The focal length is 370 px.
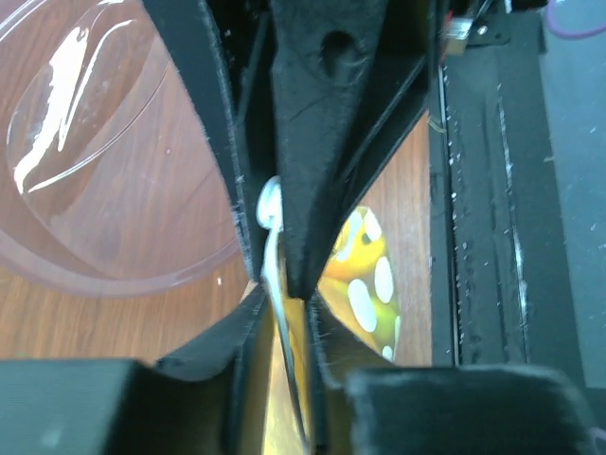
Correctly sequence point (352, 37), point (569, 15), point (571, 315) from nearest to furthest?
point (352, 37)
point (571, 315)
point (569, 15)

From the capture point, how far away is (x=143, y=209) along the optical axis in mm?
444

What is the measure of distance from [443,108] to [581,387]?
328 mm

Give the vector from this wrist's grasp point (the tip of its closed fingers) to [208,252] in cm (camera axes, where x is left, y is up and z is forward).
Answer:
(10.6, -0.1, 27.2)

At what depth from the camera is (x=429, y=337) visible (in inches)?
14.69

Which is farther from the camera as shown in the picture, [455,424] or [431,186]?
[431,186]

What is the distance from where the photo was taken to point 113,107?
0.49 m

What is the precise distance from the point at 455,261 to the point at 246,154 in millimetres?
350

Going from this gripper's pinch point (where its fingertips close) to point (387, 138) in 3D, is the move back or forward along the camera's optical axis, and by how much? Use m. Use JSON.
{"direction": "back", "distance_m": 0.033}

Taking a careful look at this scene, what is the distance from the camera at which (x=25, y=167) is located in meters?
0.48

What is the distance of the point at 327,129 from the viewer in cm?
8.0

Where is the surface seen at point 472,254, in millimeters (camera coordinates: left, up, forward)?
(-175, -25, 393)

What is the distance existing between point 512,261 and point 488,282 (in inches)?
1.37

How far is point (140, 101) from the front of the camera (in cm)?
49.3

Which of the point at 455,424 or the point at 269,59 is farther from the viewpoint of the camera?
the point at 269,59

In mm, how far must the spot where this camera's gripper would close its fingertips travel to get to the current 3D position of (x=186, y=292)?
293

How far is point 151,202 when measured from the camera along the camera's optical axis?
0.45 m

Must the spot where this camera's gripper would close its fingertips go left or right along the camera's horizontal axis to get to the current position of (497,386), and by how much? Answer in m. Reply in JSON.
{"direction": "right", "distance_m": 0.026}

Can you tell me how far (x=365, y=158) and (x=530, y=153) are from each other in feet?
1.27

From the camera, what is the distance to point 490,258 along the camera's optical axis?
389 mm

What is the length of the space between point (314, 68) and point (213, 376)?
0.06 m

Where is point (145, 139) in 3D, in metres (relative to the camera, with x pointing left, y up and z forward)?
(0.211, 0.117, 0.473)

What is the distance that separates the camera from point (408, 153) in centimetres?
43.7

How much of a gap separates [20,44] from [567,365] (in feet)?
2.68

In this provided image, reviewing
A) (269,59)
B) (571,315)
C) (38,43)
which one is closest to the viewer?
(269,59)

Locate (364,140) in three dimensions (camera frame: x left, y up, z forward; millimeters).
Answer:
(-15, 25, 101)

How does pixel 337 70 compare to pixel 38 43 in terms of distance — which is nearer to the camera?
pixel 337 70
